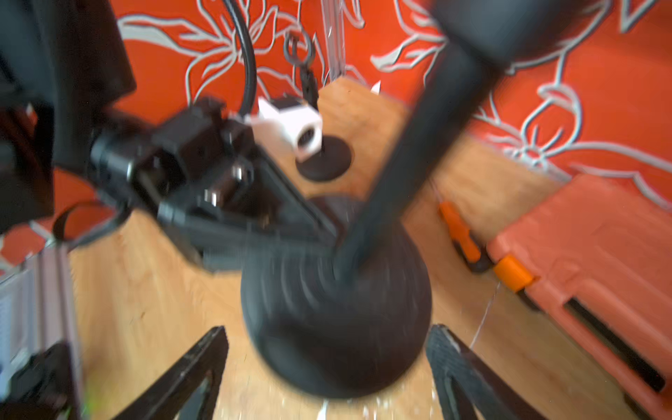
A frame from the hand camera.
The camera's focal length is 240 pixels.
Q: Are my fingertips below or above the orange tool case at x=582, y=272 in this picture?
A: Below.
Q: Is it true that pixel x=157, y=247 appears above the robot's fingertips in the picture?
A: Yes.
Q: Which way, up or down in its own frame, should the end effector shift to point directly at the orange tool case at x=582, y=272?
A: Down.
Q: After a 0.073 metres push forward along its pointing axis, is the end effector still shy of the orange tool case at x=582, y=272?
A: Yes.
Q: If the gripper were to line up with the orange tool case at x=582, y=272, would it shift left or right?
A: right
